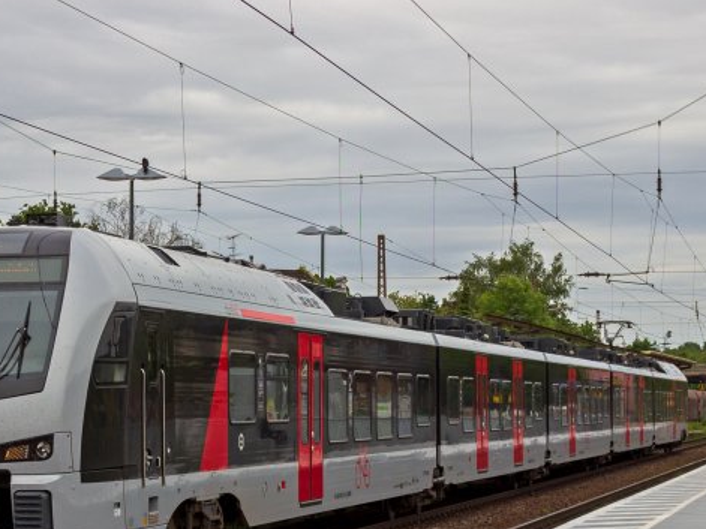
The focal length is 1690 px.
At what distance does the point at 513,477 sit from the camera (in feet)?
122

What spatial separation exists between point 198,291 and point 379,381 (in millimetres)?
6595

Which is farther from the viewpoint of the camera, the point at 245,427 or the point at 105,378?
the point at 245,427

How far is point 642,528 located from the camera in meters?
21.1

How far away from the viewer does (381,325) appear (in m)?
24.2

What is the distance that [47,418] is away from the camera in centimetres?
1402

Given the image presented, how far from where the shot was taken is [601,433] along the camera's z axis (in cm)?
4373

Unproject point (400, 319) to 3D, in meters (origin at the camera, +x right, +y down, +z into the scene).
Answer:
(0.75, 0.89, 27.03)

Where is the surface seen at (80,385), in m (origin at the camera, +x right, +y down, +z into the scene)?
(-2.33, 1.03, 14.24)

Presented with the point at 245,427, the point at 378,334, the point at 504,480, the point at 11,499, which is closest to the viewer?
the point at 11,499

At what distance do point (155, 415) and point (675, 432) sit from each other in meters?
46.3

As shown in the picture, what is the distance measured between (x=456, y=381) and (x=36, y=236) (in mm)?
13829

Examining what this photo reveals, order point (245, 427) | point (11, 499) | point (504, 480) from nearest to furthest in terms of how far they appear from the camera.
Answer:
point (11, 499), point (245, 427), point (504, 480)

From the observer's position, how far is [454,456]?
27.7 metres

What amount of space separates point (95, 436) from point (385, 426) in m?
9.55

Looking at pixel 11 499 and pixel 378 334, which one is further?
pixel 378 334

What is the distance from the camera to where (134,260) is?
15699mm

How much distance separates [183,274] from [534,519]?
1026 centimetres

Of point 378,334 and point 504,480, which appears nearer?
point 378,334

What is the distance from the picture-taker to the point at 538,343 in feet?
127

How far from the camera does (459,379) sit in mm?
28133

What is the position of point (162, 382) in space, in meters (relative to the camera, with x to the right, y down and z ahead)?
(-1.78, 1.11, 15.72)

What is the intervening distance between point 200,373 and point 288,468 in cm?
299
